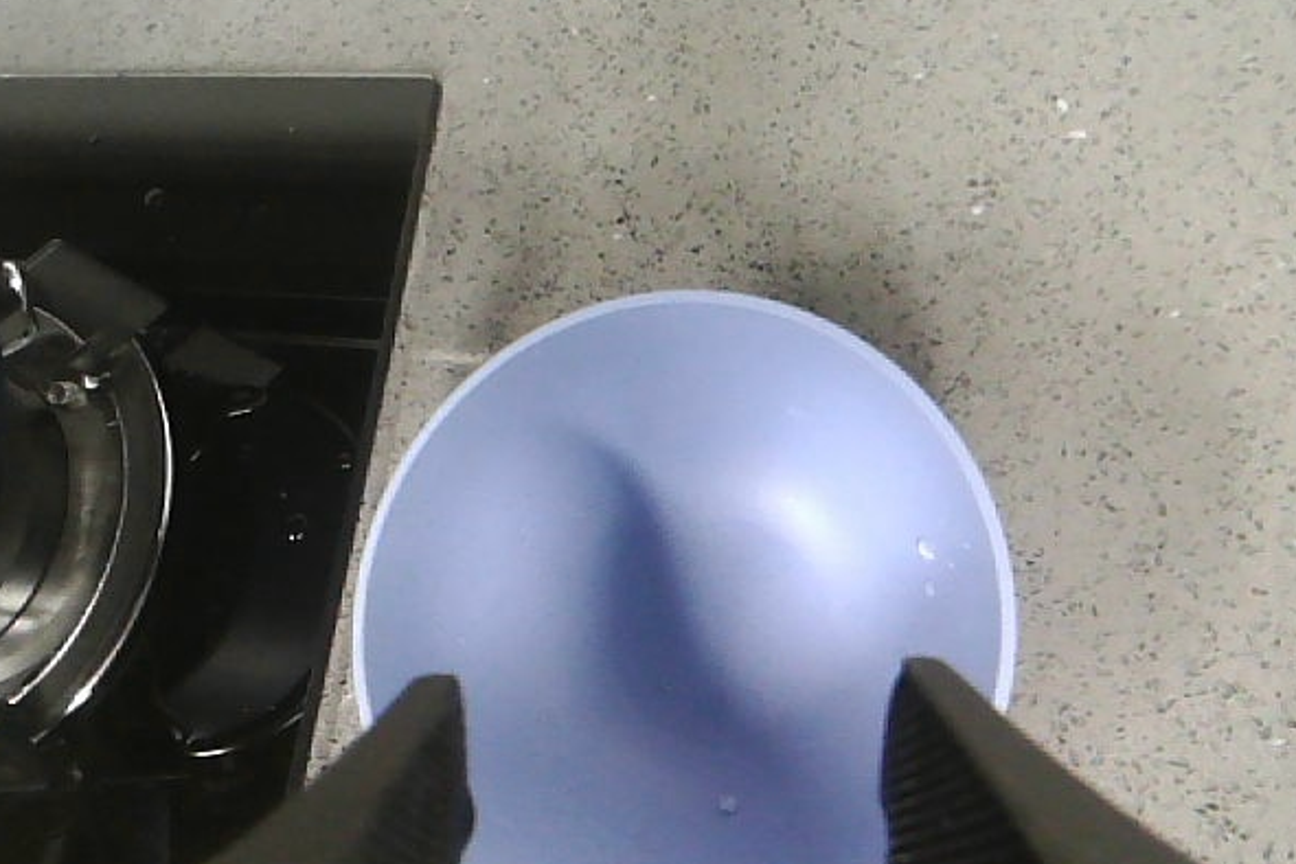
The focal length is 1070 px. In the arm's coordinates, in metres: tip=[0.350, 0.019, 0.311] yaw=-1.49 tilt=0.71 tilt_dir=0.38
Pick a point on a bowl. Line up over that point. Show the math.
Bowl: pixel (683, 525)
Going straight down, the gripper lands at: (839, 769)
Offset right in the image ≈ -0.042 m
Offset up in the image ≈ 0.068 m
Image right, in the arm's axes = (cos(yaw), sin(yaw)) = (cos(-1.49), sin(-1.49)) = (0.081, -0.997)
Image up, in the arm's axes = (-sin(yaw), cos(yaw)) = (0.997, 0.081)
Move = offset right × image right + offset up × image up = -0.042 × (0.081, -0.997) + 0.068 × (0.997, 0.081) = (0.064, 0.047) m
Goal = tip + move = (0.350, 0.019) + (0.064, 0.047) = (0.414, 0.066) m
Distance to move = √(0.064² + 0.047²) = 0.079 m
Already lined up (within 0.02 m)? 0.079 ≥ 0.02, so no
